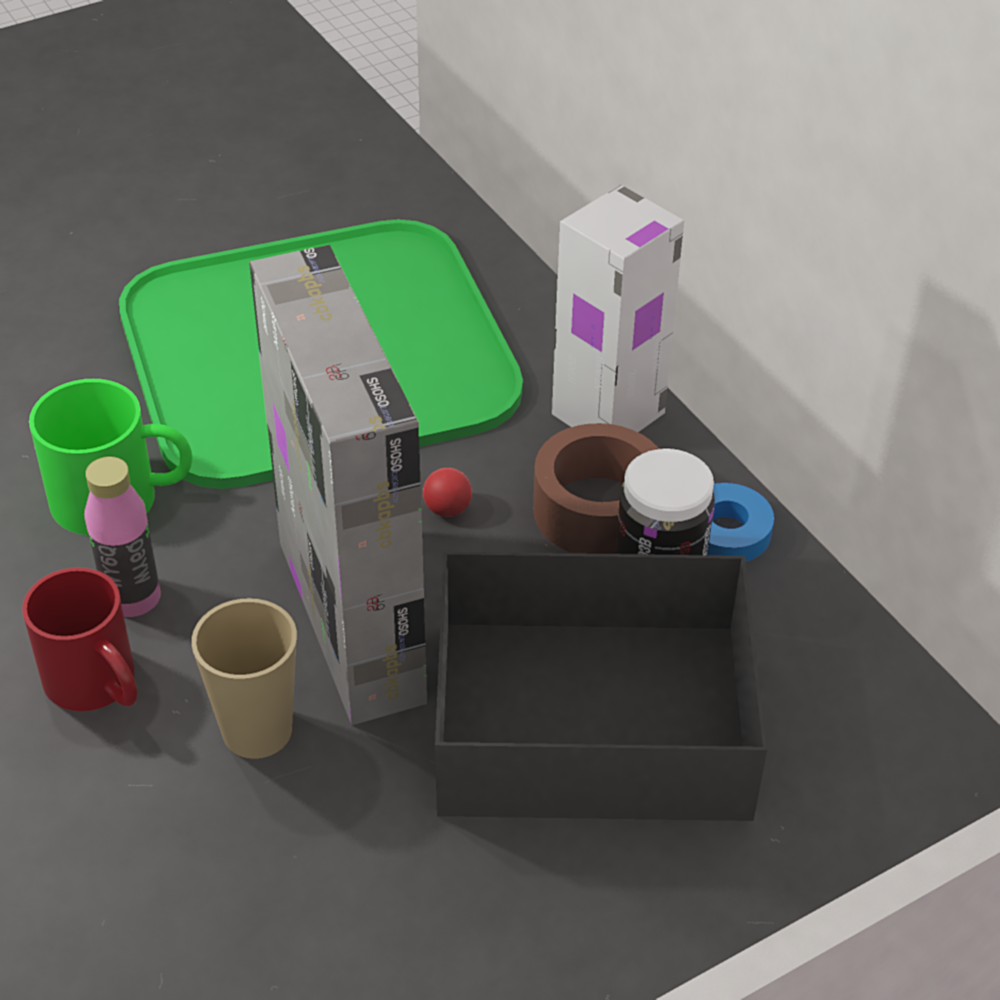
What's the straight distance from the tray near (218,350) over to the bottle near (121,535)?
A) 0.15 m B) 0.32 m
B)
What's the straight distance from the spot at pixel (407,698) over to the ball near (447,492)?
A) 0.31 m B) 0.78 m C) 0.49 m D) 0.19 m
D)
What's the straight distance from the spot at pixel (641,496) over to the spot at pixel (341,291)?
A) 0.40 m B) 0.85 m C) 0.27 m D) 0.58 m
C)
